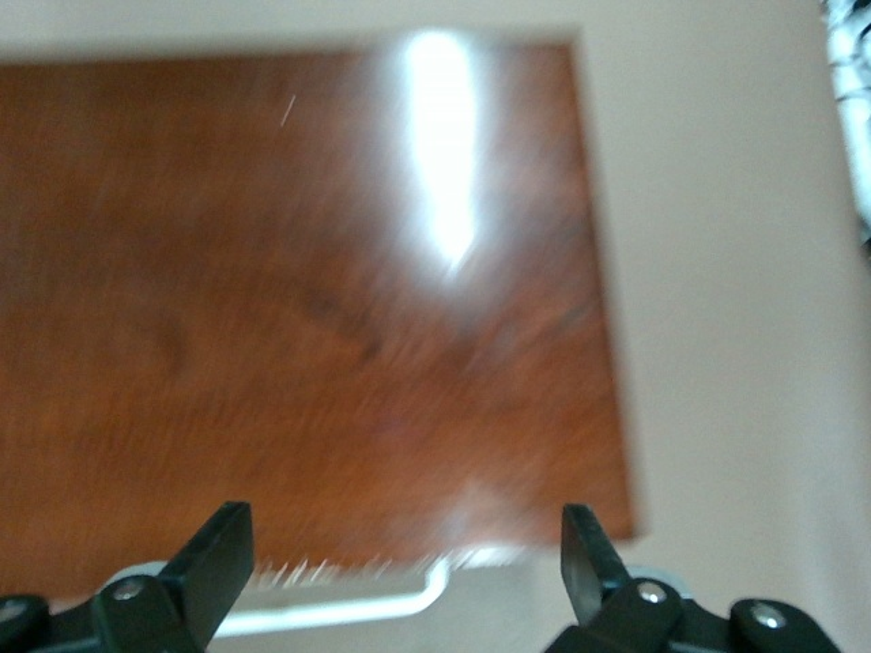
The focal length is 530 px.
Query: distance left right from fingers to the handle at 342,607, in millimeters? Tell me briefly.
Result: Roughly 44 mm to the left.
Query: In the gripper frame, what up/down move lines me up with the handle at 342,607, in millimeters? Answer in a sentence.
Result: The up/down offset of the handle at 342,607 from the tool axis, in gripper coordinates, is 101 mm down.
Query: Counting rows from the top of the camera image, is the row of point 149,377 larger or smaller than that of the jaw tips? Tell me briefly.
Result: The row number is smaller for point 149,377.
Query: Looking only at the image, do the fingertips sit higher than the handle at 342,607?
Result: Yes.
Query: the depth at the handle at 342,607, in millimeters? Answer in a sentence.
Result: The camera is 290 mm from the handle at 342,607.
